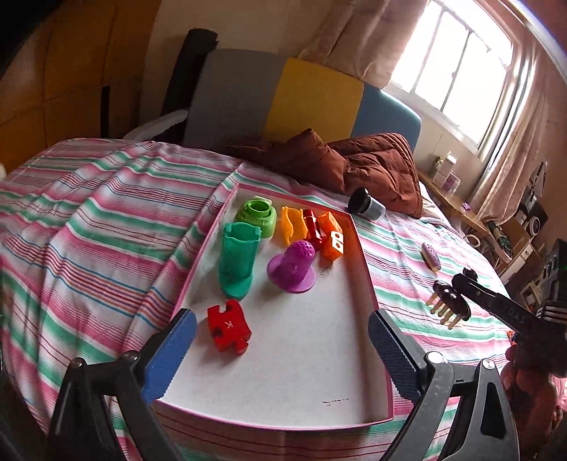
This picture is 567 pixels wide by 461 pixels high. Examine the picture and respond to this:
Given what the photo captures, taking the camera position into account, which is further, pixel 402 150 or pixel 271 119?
pixel 271 119

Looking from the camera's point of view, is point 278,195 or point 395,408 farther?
point 278,195

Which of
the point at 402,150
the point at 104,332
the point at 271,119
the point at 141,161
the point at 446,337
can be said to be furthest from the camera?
the point at 271,119

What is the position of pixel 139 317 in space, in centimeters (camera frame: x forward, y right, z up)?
(15.3, -12.3, -6.1)

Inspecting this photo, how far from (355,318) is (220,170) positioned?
0.35 m

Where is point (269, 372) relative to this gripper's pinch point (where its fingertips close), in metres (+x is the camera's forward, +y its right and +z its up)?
(0.033, -0.010, -0.072)

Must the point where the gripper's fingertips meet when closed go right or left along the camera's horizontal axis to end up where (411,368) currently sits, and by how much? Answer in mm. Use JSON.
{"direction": "right", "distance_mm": 51}

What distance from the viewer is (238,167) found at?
0.41 m

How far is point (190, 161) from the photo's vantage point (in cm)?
40.1

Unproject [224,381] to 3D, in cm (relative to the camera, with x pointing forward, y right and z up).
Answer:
(14.7, -4.6, -10.8)

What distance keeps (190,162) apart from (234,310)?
1.148 ft

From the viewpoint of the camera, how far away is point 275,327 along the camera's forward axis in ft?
0.65

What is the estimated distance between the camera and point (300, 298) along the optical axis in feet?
0.76

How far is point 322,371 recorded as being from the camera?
0.574ft

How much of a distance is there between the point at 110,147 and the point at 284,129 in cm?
71.6

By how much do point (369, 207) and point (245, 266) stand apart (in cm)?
29.3

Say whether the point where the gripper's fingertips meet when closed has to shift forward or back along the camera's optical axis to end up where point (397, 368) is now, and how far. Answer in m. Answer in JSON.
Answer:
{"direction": "back", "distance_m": 0.057}

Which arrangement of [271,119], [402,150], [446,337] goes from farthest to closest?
[271,119]
[402,150]
[446,337]

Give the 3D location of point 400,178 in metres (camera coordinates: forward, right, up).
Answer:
(0.543, 0.350, 0.202)

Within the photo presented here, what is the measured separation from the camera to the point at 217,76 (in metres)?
0.73

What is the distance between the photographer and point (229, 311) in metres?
0.18

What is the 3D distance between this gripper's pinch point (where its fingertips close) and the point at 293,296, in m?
0.10

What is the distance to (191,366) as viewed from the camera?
5.84 inches

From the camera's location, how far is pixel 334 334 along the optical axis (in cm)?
20.8

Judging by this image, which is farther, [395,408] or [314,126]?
[314,126]

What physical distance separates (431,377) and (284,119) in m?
1.00

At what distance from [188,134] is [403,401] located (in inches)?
45.28
